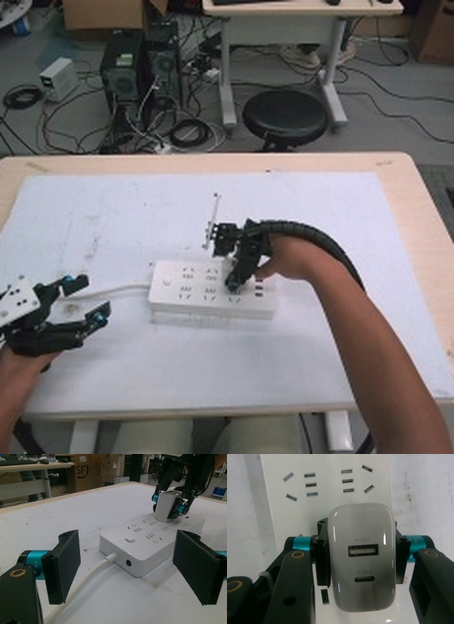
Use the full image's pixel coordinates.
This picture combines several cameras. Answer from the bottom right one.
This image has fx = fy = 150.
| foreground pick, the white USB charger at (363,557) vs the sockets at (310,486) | the white USB charger |
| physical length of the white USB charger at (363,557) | 57 millimetres |
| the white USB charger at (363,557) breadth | 33 millimetres |
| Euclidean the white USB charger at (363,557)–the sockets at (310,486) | 63 millimetres |
